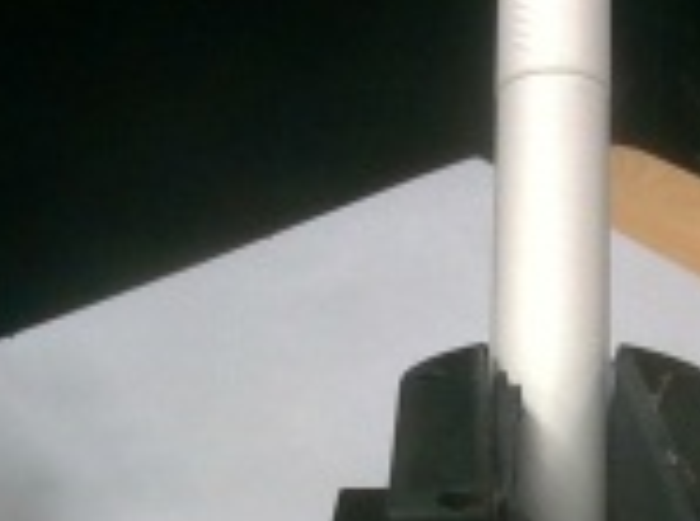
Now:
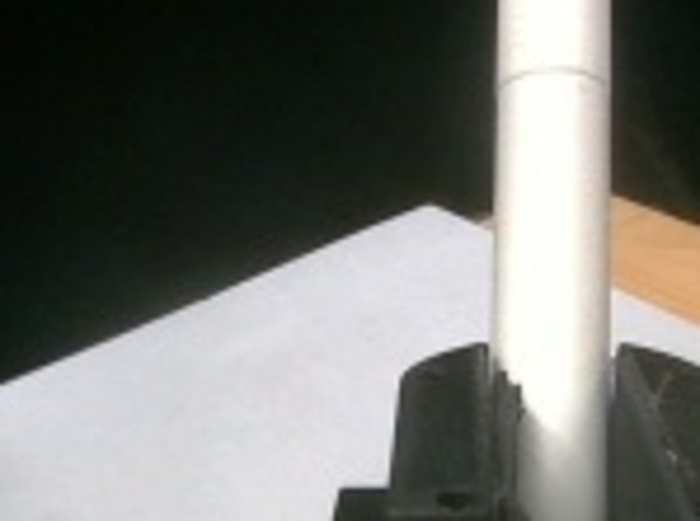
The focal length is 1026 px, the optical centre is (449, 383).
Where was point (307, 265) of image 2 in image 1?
[363, 209]
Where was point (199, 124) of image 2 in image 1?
[261, 63]
